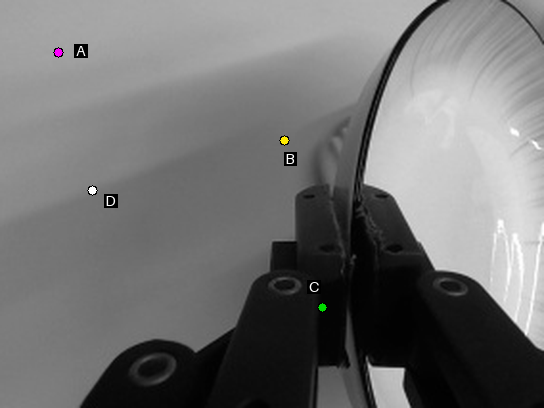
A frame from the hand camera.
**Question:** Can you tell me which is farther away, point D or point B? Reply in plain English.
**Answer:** Farther: point B

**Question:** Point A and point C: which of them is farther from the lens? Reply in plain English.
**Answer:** Point A is farther.

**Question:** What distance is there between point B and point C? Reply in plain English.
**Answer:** About 0.170m, straight-line.

